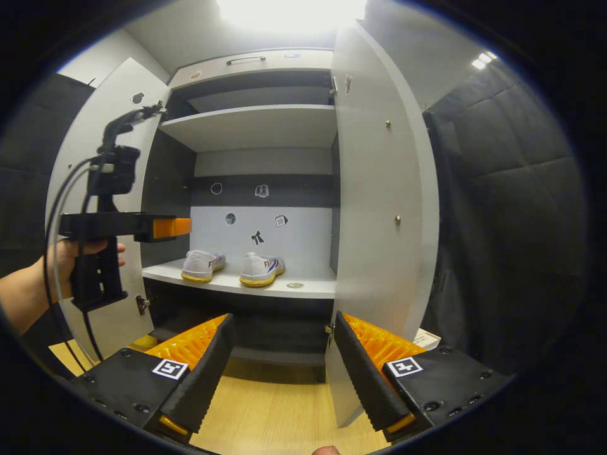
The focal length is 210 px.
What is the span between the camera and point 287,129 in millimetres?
493

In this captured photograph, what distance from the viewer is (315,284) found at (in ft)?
1.373

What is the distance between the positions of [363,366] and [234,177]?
665mm

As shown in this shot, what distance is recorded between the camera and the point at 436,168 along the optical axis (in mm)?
896

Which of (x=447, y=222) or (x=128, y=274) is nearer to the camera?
(x=128, y=274)

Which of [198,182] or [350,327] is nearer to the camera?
[350,327]

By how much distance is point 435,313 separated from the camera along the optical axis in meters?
0.805

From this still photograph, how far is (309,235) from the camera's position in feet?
2.072

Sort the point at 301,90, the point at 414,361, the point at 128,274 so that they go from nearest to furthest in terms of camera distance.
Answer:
the point at 414,361 < the point at 128,274 < the point at 301,90

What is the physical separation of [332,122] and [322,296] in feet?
1.495

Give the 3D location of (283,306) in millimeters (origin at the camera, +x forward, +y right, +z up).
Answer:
(600, -60, -286)

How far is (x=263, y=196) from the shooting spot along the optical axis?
0.627 meters

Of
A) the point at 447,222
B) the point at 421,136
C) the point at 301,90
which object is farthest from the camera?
the point at 447,222

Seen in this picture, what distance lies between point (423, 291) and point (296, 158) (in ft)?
2.001

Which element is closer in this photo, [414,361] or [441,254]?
[414,361]

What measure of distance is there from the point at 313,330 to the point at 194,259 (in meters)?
0.365

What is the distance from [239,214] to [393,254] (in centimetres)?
56.3

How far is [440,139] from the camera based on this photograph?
0.816 meters

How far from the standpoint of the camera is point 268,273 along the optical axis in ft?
1.323

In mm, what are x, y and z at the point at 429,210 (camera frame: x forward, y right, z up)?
(101, 73, 12)

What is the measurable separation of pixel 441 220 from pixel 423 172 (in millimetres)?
1041

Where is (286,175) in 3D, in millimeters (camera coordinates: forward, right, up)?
(626, -53, 188)

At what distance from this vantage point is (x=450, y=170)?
2.614 ft
